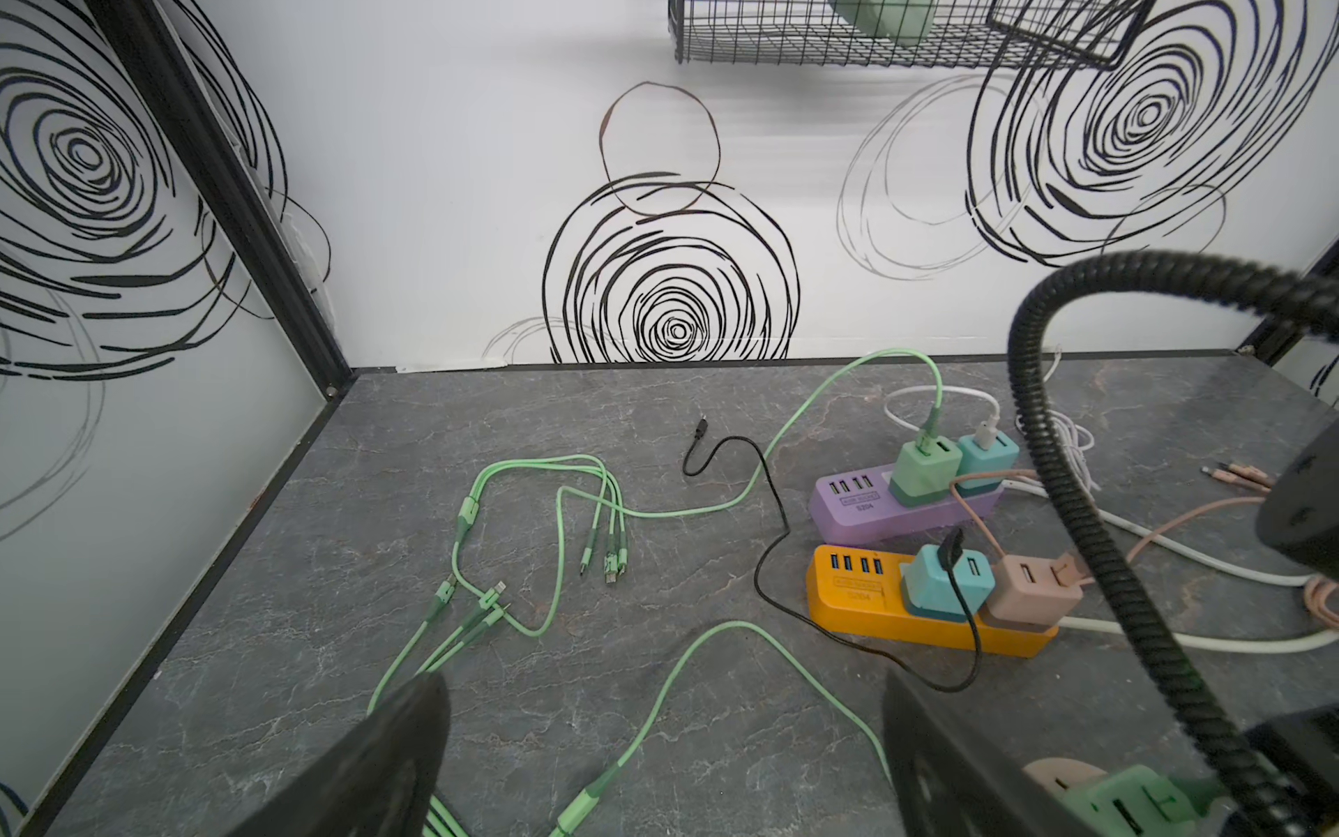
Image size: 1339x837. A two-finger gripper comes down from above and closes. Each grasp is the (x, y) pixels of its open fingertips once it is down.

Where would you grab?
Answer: [[891, 546], [1016, 564]]

